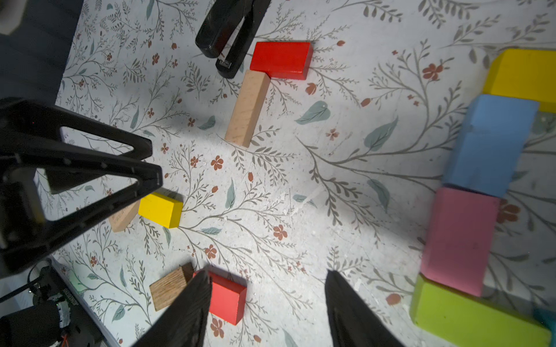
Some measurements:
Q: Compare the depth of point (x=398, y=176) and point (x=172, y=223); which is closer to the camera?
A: point (x=398, y=176)
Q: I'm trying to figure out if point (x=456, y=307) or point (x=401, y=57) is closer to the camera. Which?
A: point (x=456, y=307)
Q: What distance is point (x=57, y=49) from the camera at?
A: 42.8 centimetres
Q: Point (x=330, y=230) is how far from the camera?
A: 17.6 centimetres
